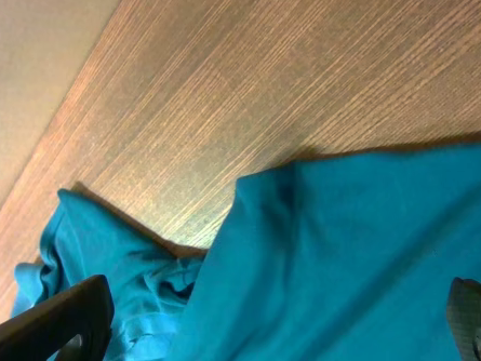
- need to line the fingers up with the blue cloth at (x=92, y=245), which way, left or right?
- Left.
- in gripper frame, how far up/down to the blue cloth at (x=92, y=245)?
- Down: 16.7 cm.
